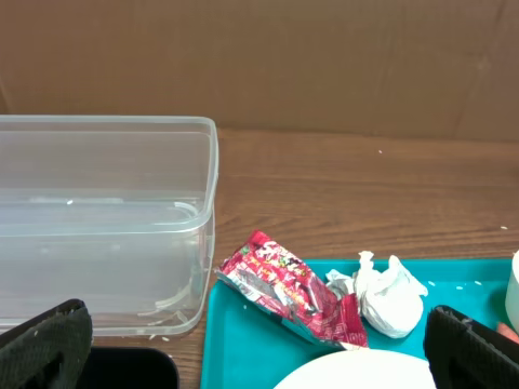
To get the red wrapper over to the tissue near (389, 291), would it have to go right or left in the image? Format: JSON
Answer:
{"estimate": "right"}
To reach the tissue, which way would the teal tray near (254, 351) need to slide across the image, right or left? Format: JSON
Answer:
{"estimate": "right"}
Which is it in the photo: is the teal tray near (254, 351) up or down from the tissue? Format: JSON
Answer:
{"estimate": "down"}
Vertical direction only, in the image: which way is the red wrapper from the teal tray near (254, 351), up or down? Format: JSON
Answer:
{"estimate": "up"}
